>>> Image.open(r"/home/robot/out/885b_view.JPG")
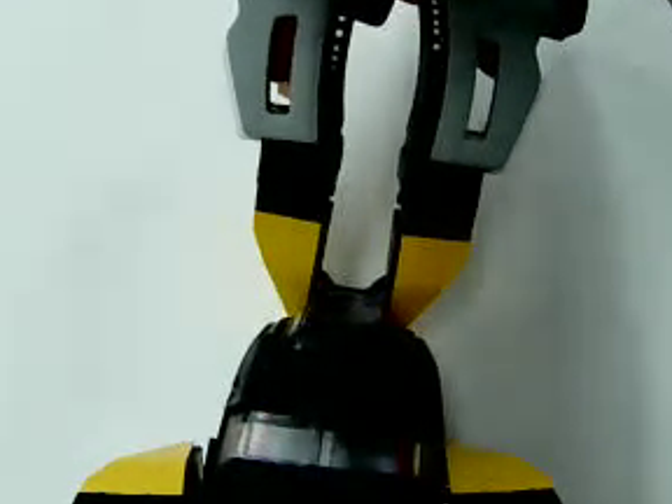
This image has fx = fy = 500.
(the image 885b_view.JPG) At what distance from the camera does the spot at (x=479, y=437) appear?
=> 158 millimetres.
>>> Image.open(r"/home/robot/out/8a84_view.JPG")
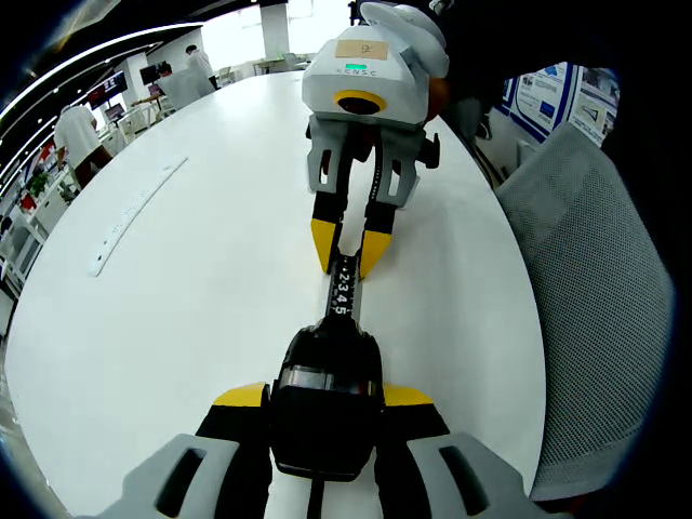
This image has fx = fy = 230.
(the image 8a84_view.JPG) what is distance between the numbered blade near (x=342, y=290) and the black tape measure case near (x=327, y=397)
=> 118 millimetres.
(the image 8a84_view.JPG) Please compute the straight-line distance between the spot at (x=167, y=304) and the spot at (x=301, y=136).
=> 355 millimetres.
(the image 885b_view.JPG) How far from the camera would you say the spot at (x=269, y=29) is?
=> 128 millimetres.
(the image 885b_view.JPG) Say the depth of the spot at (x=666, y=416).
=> 156 millimetres.
